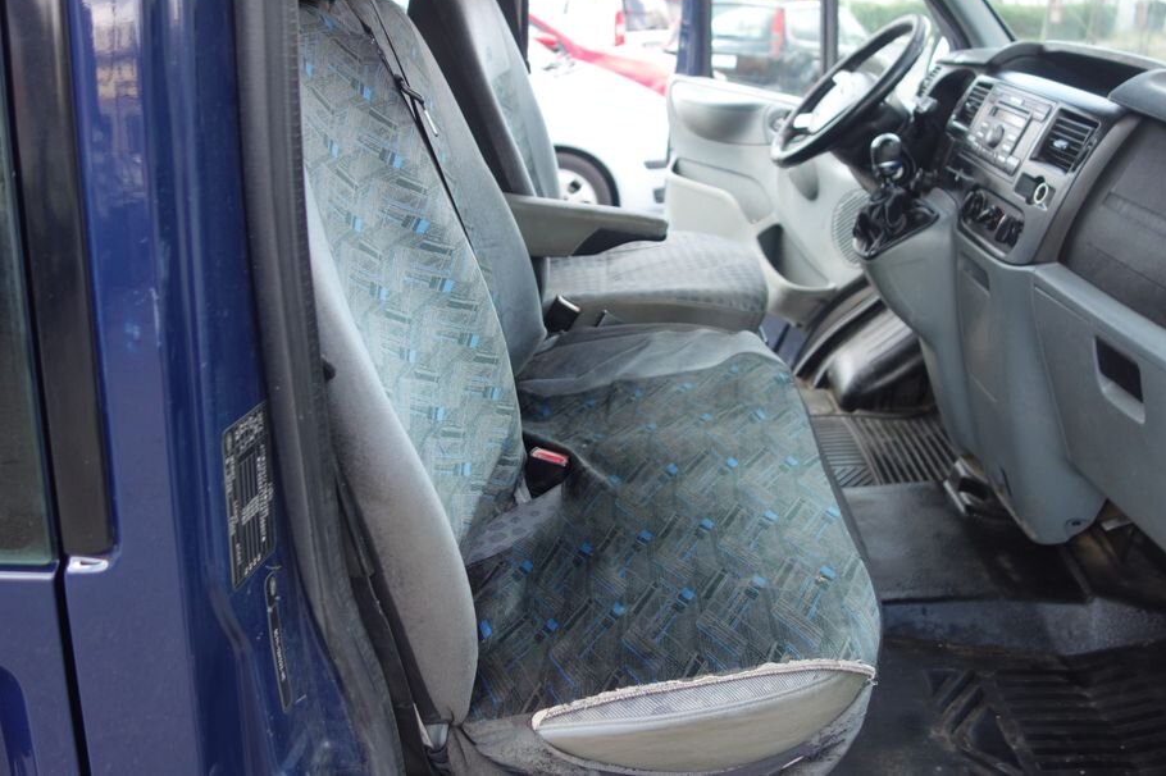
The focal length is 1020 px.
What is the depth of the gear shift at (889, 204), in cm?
166.0
